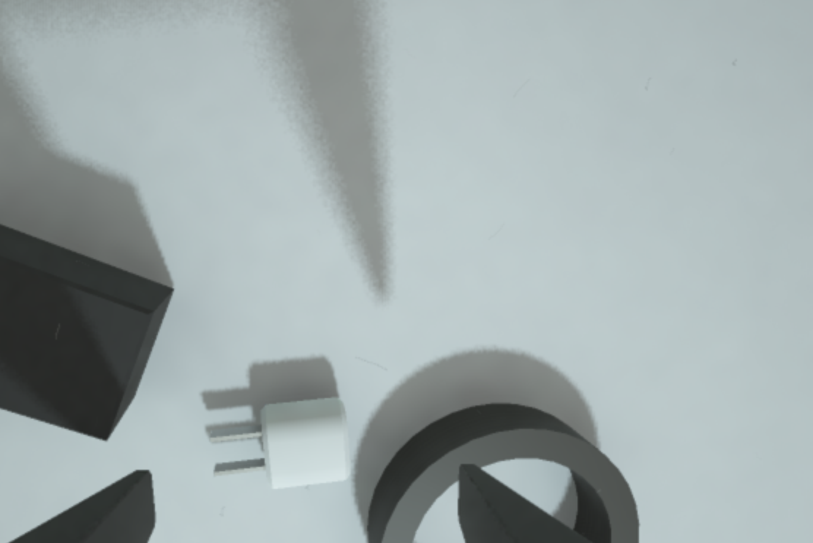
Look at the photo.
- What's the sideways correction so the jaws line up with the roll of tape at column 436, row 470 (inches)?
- Estimate: 1.7 in right.
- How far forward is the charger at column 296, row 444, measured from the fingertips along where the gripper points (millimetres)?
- Estimated 30 mm.
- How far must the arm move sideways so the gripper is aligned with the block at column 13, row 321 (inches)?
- Something like 3.1 in left.
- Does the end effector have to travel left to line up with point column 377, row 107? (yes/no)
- no
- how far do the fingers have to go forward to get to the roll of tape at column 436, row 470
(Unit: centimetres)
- 3.2 cm along the approach axis.
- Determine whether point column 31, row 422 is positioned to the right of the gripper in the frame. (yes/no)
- no
